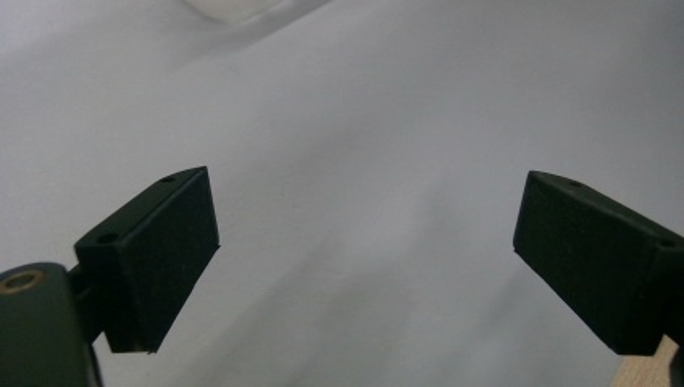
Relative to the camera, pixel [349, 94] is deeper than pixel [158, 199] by 10.8 cm.
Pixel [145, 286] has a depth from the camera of 7.0 cm.
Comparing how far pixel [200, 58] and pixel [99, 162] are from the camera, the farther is pixel [200, 58].
